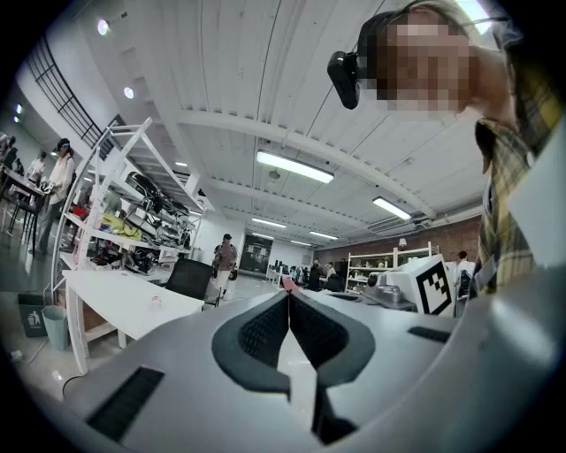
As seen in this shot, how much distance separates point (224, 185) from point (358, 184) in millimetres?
3193

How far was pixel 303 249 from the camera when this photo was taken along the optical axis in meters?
5.36

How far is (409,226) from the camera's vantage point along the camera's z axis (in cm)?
298.1

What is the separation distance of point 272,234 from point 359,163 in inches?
149.49

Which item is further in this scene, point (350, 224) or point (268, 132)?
point (350, 224)

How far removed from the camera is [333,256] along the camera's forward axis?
517.8cm

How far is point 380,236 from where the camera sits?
13.386 ft

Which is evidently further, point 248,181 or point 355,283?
point 355,283

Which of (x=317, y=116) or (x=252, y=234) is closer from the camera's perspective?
(x=317, y=116)

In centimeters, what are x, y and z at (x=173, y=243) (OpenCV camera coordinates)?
(-172.7, 29.7, 170.7)

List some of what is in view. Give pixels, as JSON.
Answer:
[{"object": "table", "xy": [115, 296]}, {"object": "cup", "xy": [156, 301]}]

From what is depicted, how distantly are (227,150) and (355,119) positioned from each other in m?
2.14

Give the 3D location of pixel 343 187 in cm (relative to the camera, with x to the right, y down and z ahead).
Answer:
(124.0, -79.9, 265.0)

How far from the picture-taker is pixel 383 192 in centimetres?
244.2

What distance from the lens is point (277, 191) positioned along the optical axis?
334.8 centimetres

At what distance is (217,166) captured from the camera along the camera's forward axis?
2686 mm

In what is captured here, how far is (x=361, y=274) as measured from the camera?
417.9 cm

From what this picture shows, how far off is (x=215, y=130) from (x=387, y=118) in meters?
2.47
